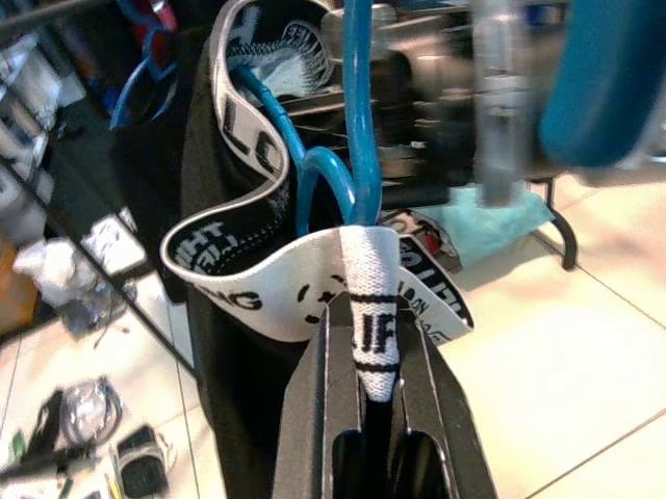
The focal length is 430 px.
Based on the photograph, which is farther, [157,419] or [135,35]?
[157,419]

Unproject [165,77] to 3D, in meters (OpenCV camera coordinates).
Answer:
(-0.243, -0.243, 0.599)

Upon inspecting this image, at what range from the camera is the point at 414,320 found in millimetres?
88

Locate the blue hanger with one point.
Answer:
(359,115)

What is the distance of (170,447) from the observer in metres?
1.01

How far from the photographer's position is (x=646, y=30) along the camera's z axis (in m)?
0.12

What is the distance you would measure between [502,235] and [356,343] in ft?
3.61

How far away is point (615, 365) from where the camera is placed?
916mm

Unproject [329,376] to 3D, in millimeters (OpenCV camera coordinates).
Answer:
(-1, 22, 72)

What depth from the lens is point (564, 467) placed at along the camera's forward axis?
81.2 cm

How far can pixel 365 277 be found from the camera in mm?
75

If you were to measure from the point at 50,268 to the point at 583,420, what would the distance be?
151.8 centimetres

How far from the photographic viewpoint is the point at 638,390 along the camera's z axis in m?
0.87

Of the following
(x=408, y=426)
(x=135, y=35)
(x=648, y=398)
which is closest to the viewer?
(x=408, y=426)

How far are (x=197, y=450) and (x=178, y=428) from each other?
87mm

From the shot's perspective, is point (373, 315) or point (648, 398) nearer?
point (373, 315)

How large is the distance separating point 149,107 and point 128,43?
0.341 feet

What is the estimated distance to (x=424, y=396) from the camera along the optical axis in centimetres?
7.0
